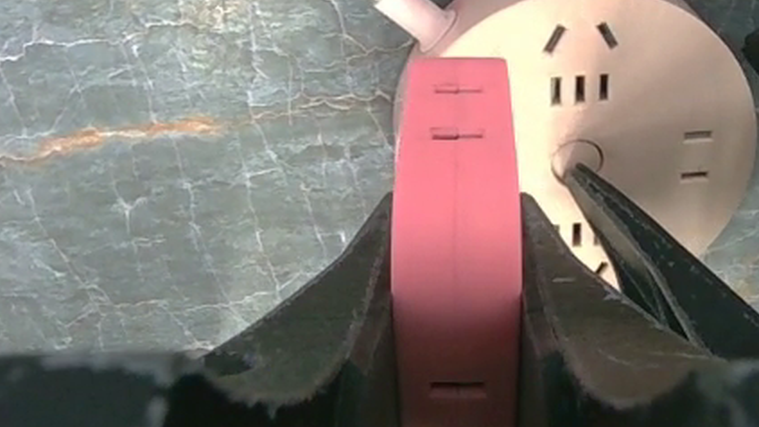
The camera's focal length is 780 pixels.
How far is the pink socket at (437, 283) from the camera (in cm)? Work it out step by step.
Physical span ≈ 1.6 cm
Endpoints: (392, 283), (519, 283)
Span in pixels = 519 - 392 = 127 px
Depth = focal length * physical span / span in pixels = 780 * 1.6 / 127 = 9.8 cm
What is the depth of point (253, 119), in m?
0.230
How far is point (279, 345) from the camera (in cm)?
8.0
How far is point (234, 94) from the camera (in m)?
0.226
